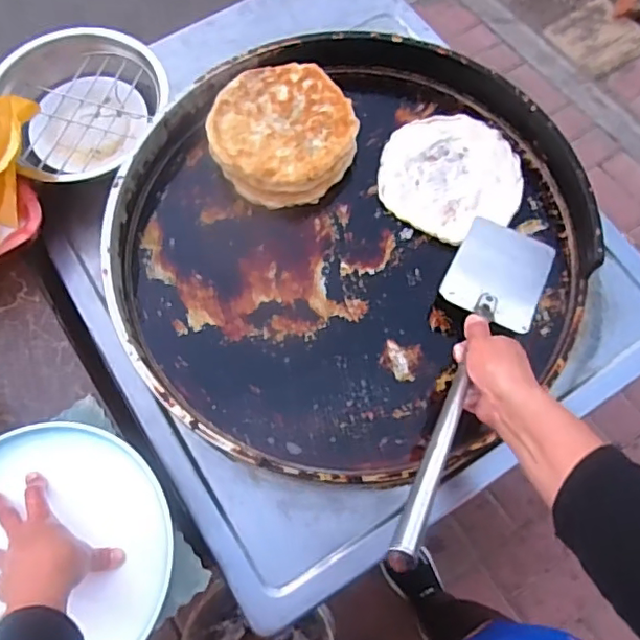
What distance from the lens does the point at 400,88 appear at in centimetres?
78.2

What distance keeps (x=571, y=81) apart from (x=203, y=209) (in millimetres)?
1545

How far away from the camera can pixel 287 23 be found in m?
0.873

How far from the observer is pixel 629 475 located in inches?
16.43

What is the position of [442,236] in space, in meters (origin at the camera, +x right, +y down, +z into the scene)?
(0.144, -0.097, 0.694)

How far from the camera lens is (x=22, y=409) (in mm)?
660

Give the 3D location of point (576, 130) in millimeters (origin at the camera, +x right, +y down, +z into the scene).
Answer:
(770, -569, 1775)

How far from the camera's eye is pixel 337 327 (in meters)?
0.667

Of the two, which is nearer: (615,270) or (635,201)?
(615,270)

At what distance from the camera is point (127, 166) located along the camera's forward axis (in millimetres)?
688

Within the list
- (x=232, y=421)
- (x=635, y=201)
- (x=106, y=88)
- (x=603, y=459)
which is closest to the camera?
(x=603, y=459)

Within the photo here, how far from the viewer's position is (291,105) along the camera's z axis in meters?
0.721

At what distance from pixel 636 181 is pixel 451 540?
1148mm

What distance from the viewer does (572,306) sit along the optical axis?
0.667 metres

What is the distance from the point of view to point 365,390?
64.2cm

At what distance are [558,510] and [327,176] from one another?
0.447 m

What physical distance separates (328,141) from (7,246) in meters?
0.401

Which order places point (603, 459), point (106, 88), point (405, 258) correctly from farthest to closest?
point (106, 88)
point (405, 258)
point (603, 459)

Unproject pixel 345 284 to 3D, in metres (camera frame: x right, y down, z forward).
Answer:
(0.030, -0.041, 0.685)

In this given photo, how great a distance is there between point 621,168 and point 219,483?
1.580 metres

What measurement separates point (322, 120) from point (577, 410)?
450 millimetres

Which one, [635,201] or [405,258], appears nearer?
[405,258]

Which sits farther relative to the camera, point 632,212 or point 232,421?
point 632,212
